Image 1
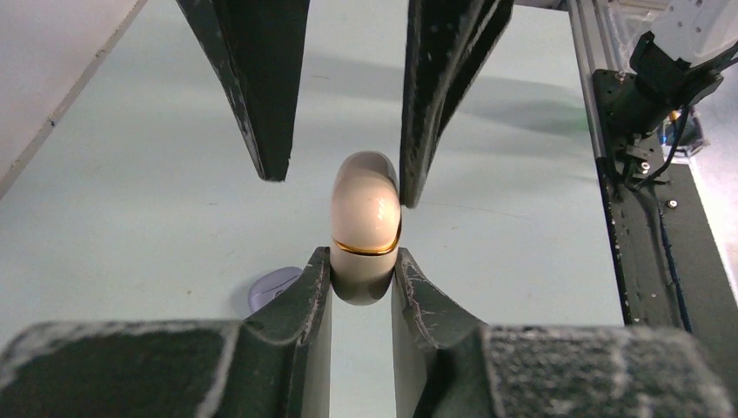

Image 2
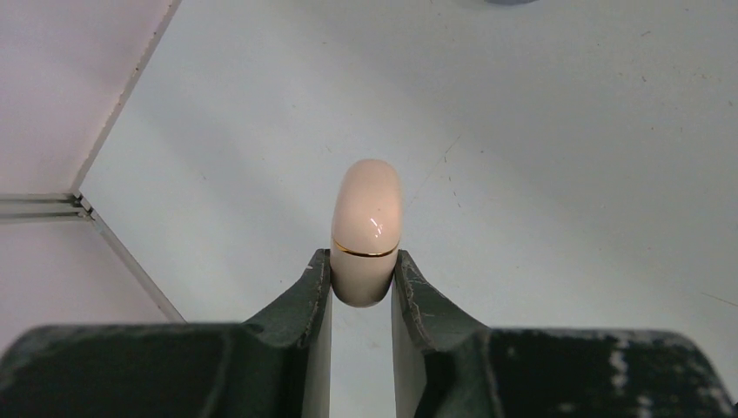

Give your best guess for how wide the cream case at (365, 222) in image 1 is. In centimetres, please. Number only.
2.2
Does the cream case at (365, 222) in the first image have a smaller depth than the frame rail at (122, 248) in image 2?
yes
